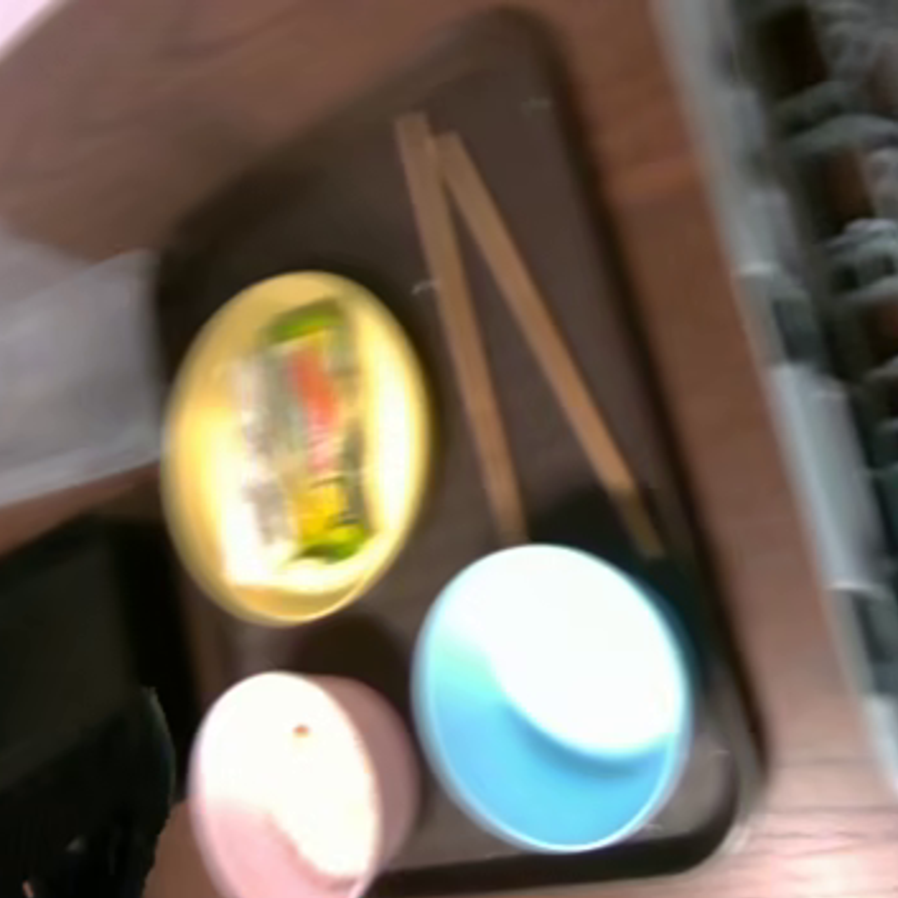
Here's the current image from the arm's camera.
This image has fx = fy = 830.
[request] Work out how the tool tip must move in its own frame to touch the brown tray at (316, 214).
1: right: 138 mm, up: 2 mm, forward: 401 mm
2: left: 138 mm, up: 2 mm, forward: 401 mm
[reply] 2: left: 138 mm, up: 2 mm, forward: 401 mm
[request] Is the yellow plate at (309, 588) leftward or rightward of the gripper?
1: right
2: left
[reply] 2: left
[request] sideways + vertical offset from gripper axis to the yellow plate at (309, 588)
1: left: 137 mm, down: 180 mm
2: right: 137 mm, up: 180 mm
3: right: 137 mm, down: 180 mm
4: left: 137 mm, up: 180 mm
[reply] 1: left: 137 mm, down: 180 mm
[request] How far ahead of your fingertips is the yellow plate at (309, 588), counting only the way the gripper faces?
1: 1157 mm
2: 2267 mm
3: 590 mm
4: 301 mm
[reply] 4: 301 mm
